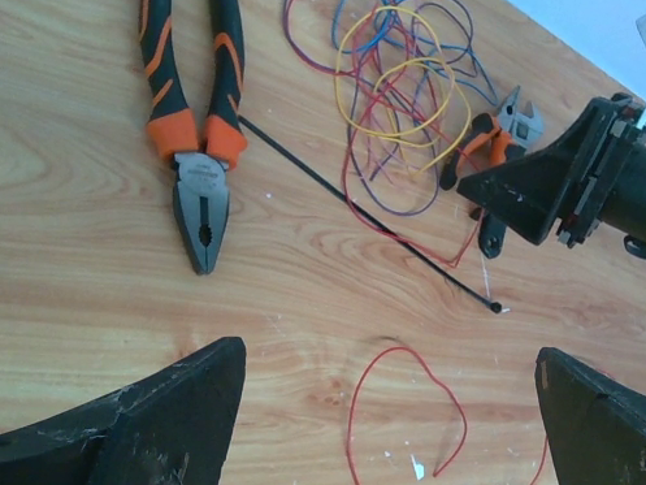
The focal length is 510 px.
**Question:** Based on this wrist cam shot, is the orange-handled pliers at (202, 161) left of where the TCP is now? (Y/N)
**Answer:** Y

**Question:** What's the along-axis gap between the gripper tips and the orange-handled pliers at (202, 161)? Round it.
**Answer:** 0.15 meters

